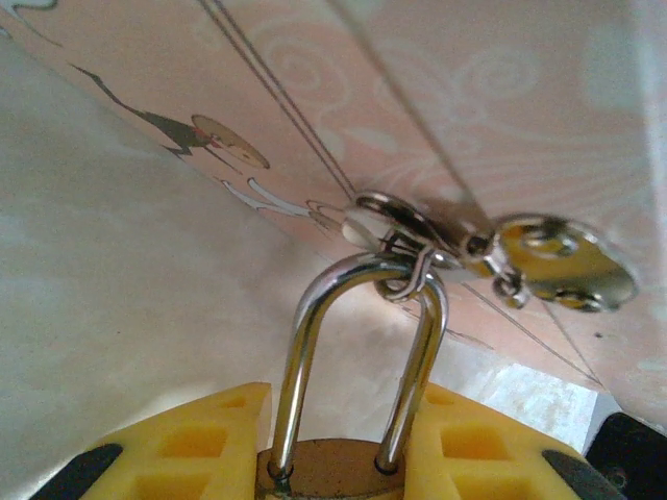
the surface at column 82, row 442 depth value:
0.086 metres.
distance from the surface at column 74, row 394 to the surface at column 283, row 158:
0.066 metres.
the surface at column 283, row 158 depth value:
0.063 metres.
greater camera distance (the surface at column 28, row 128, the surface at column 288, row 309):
The surface at column 288, row 309.
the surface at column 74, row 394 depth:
0.083 metres.
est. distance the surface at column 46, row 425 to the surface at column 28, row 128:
0.057 metres.
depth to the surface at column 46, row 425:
0.081 metres.
